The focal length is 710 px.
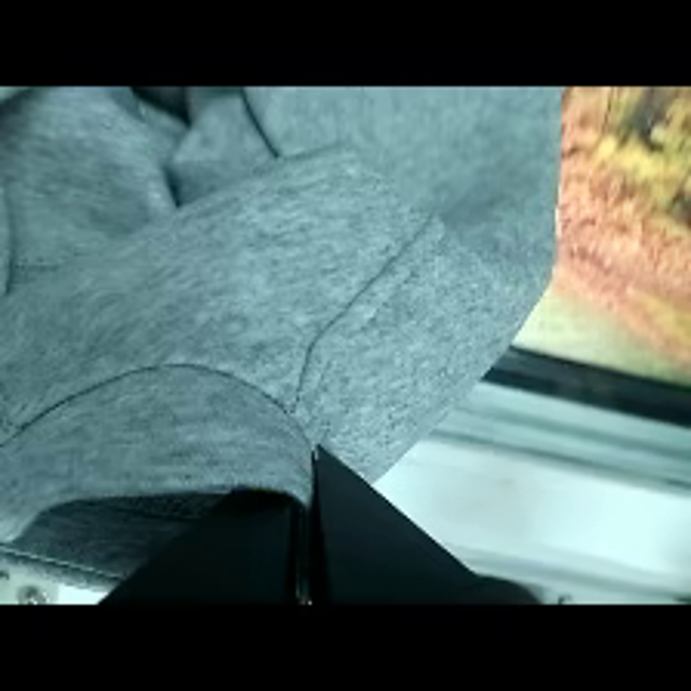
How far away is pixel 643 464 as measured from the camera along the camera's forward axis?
44.3cm

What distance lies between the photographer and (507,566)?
464mm

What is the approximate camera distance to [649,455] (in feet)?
1.446

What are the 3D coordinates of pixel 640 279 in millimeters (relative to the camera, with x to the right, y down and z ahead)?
(191, -58, 399)

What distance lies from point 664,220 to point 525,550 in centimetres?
21.9

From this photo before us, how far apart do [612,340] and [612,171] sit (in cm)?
9.8

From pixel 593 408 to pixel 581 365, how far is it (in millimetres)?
30

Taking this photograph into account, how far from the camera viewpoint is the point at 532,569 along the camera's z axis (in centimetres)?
46.4

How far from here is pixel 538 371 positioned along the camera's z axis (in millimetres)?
423

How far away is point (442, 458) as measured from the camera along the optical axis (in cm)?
44.4

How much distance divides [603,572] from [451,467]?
12.9cm

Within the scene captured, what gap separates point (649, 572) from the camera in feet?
1.539

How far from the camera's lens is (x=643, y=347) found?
0.416 m

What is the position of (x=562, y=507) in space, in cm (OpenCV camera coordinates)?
(16.7, 8.0, 45.3)

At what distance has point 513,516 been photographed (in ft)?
1.498

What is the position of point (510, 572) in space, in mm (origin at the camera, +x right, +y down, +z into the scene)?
(138, 125, 465)

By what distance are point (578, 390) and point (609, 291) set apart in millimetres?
62

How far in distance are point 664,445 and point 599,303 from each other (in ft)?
0.344
